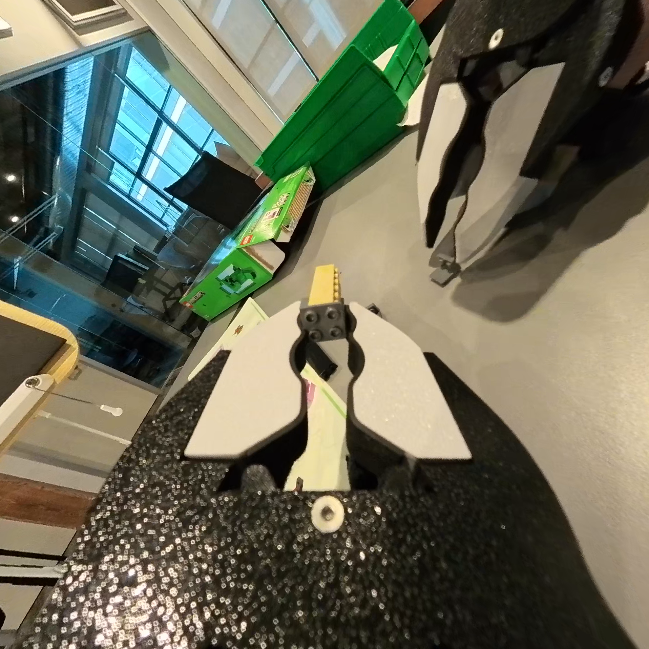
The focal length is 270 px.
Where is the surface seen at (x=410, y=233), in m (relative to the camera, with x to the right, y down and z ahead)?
(0.080, -0.085, 0.254)

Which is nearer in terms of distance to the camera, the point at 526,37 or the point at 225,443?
the point at 225,443

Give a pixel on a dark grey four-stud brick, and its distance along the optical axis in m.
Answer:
[323, 323], 0.105 m

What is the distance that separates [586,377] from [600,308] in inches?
1.30

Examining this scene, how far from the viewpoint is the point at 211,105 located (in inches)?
139.27

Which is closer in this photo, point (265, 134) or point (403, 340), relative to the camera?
point (403, 340)

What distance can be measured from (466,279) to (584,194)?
0.073 metres

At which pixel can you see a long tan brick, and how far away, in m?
[324, 288], 0.118 m

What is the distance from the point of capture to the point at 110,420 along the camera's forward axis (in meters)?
3.022

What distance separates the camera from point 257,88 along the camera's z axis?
364.1 centimetres

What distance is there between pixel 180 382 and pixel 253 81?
14.913 ft

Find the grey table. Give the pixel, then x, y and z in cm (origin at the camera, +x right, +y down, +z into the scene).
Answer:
(526, 386), at (9.0, 2.8, 12.1)

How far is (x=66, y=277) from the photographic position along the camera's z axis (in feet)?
10.401

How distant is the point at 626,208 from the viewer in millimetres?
133

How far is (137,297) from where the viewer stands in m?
3.648

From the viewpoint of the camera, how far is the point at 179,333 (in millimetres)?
3746

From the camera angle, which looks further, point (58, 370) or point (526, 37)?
point (58, 370)

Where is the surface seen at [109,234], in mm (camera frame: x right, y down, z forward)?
(-3589, -1494, 4541)

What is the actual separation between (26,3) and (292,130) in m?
3.841

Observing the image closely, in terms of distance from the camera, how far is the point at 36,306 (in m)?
2.929

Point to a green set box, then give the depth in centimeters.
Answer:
(246, 259), 43.9 centimeters
